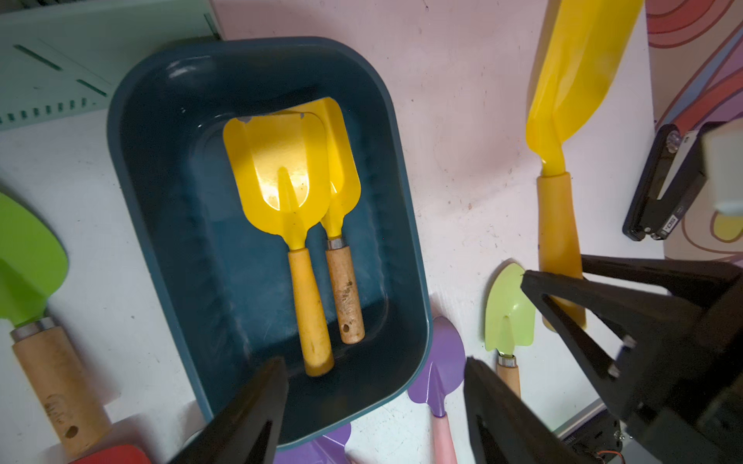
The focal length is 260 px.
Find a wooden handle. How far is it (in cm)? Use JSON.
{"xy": [339, 256], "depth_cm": 21.7}
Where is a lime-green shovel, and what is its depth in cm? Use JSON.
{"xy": [509, 308], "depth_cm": 30.5}
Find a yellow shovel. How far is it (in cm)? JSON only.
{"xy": [277, 150], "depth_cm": 19.1}
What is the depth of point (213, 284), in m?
0.207
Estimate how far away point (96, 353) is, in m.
0.195
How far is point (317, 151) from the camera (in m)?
0.199
